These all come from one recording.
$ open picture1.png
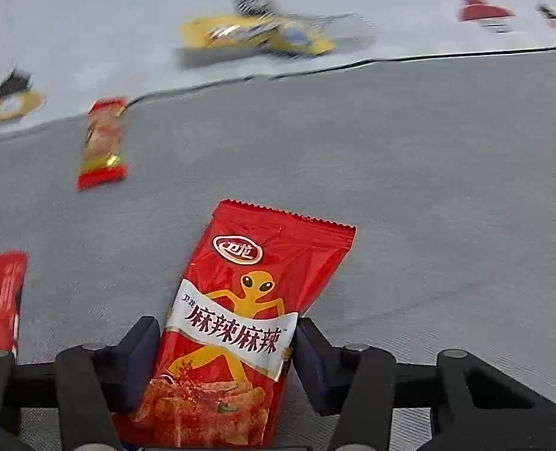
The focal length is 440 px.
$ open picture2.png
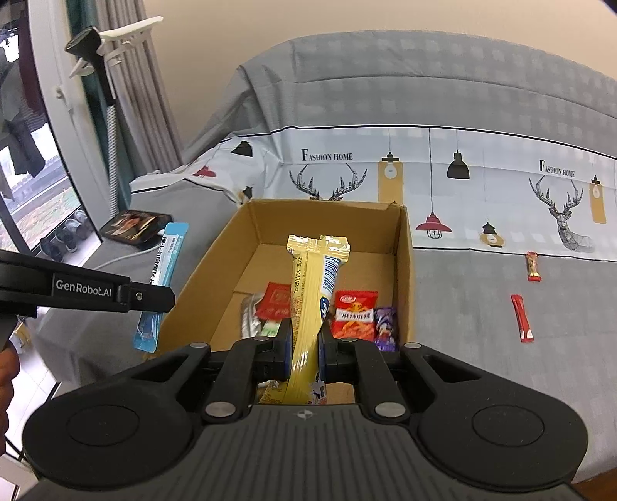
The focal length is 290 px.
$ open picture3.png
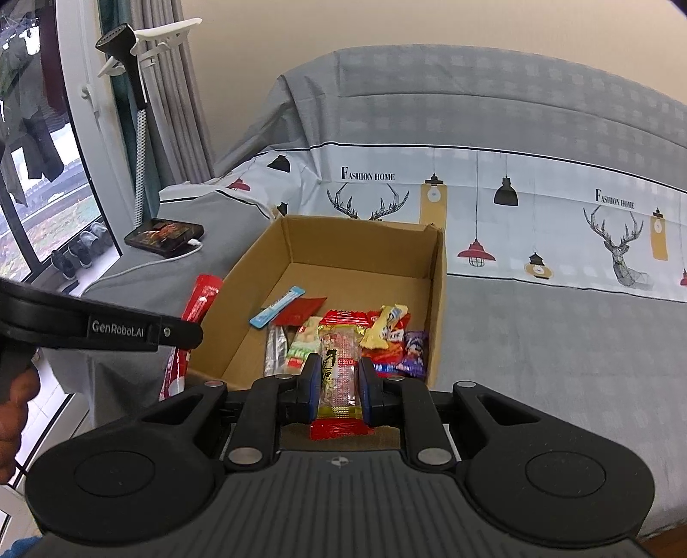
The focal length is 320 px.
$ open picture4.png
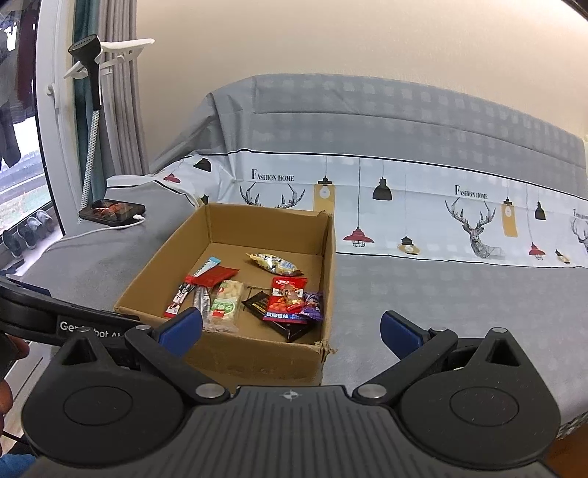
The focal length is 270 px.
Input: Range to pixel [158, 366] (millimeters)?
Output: Looks like 64 mm.
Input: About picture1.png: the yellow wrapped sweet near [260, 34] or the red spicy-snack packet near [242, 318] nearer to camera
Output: It looks like the red spicy-snack packet is nearer.
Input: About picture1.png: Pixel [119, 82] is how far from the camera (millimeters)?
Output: That's 321 mm.
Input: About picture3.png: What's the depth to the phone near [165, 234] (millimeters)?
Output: It's roughly 467 mm from the lens.
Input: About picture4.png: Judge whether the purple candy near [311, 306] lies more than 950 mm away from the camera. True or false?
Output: false
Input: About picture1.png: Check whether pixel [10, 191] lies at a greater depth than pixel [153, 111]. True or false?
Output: false
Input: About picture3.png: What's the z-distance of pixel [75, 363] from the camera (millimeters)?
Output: The depth is 305 mm.
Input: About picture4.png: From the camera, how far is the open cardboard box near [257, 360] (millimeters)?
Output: 306 mm or so.
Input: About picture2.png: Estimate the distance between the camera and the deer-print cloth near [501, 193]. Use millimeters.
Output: The deer-print cloth near [501, 193] sits about 574 mm away.
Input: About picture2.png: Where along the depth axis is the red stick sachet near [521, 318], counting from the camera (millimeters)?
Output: 389 mm.
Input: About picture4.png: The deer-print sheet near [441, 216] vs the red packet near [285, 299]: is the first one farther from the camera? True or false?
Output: true
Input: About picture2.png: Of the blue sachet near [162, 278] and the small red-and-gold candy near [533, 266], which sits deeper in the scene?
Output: The small red-and-gold candy is the more distant one.
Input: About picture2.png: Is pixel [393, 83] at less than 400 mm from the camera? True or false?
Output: false
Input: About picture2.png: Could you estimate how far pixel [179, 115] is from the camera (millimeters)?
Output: The camera is 958 mm from pixel [179, 115].
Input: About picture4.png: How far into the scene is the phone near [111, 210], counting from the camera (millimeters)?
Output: The camera is 462 mm from the phone near [111, 210].
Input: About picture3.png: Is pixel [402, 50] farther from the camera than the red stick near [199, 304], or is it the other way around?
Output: Probably pixel [402, 50].
